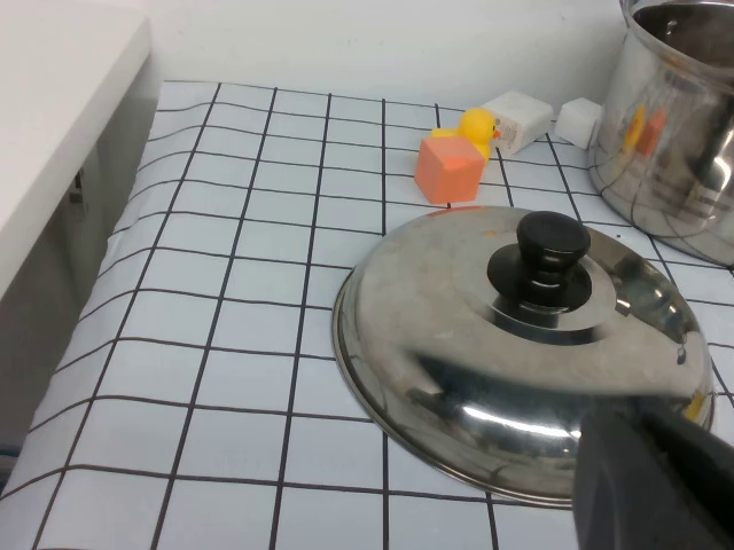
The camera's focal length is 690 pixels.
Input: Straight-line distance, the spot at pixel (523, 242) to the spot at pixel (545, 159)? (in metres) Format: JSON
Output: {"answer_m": 0.285}
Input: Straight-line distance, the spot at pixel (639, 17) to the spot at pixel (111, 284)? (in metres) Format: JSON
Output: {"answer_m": 0.443}
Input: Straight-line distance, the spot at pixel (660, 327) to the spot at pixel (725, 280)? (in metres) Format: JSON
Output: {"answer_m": 0.168}
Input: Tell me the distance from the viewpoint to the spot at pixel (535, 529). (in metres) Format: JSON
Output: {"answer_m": 0.332}
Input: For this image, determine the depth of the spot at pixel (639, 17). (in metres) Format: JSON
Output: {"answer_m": 0.548}
